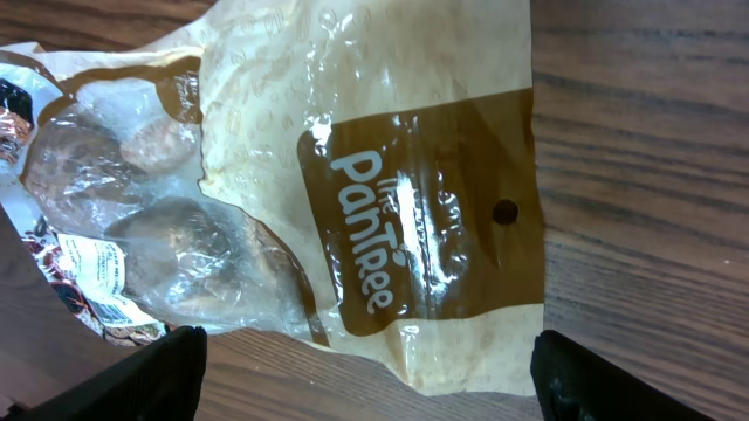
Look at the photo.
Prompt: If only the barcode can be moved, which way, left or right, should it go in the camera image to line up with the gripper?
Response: Right.

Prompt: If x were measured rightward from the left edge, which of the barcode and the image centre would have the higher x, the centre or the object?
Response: The centre.

